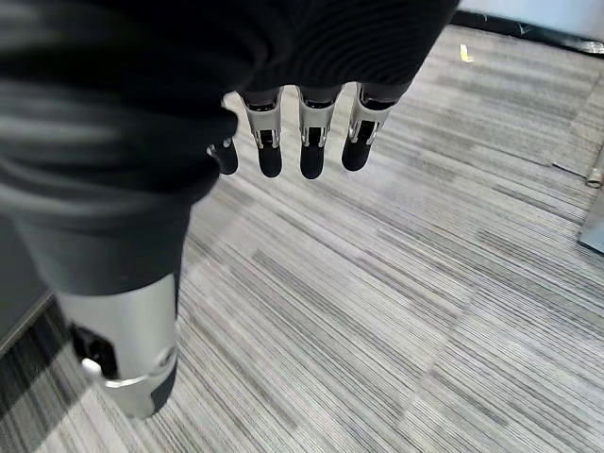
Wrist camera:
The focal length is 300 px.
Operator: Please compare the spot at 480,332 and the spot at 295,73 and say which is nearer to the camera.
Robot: spot at 295,73
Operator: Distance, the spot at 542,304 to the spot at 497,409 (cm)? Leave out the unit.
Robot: 20.8
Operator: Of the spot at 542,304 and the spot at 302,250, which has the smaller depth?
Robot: spot at 542,304
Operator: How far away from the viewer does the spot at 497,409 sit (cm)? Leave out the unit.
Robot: 50.7
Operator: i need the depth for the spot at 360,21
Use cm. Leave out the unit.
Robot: 6.5
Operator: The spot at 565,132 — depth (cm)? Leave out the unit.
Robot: 67.7
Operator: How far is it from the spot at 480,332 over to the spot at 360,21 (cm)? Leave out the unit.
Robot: 64.3
